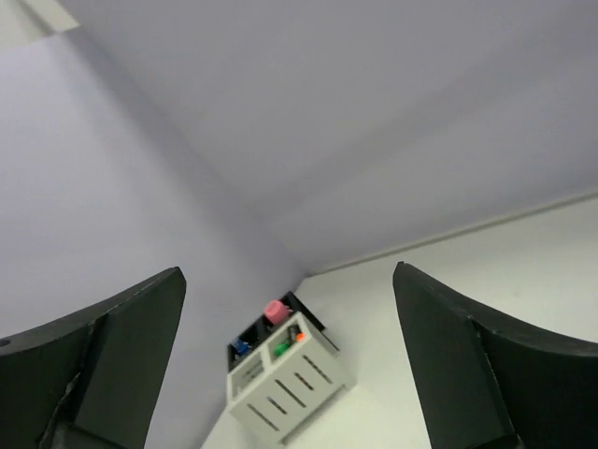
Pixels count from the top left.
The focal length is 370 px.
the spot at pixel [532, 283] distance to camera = 56.7cm
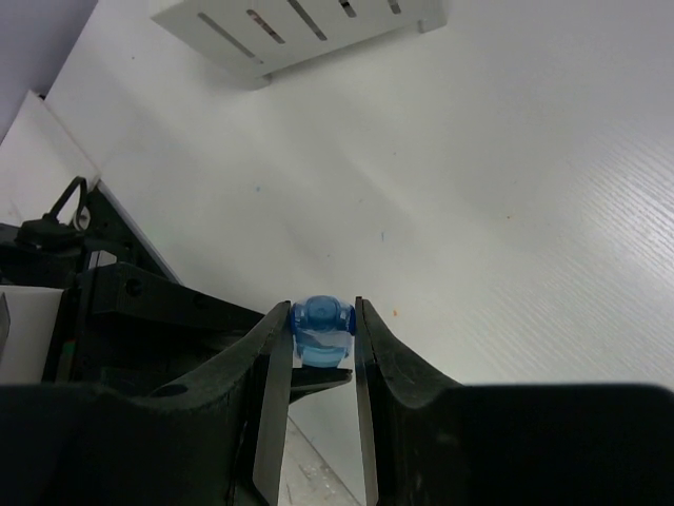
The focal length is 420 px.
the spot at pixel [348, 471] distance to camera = 35.9cm
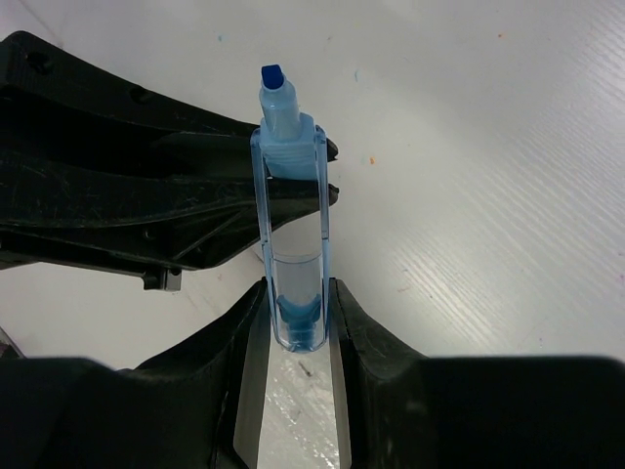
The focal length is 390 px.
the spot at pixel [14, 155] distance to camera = 11.9cm
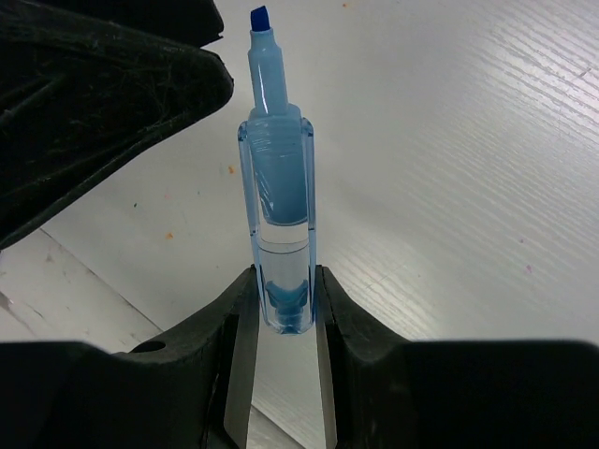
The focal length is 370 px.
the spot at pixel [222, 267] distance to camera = 26.0cm
